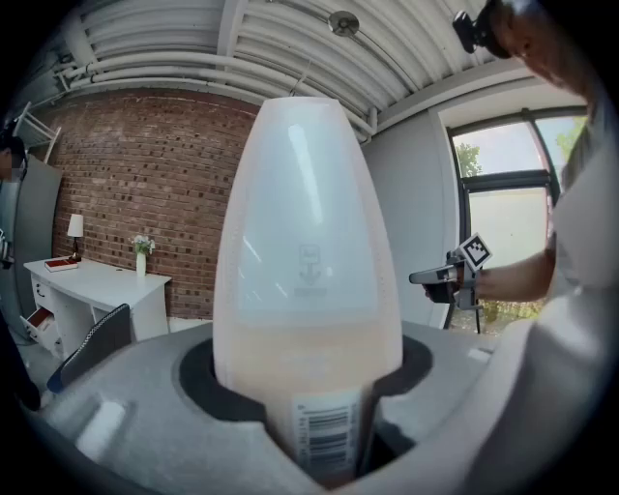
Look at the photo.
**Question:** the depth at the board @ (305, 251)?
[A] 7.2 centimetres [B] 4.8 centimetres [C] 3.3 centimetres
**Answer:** A

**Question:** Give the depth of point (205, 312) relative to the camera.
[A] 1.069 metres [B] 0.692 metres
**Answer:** A

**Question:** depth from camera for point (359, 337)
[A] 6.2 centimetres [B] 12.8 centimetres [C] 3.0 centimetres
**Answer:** A

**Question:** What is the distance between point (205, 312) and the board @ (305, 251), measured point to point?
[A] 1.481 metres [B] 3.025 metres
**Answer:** A

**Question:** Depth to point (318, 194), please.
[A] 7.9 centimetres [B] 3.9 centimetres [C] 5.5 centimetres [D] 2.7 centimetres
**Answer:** A

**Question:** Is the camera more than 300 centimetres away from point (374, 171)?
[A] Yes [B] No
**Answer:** B

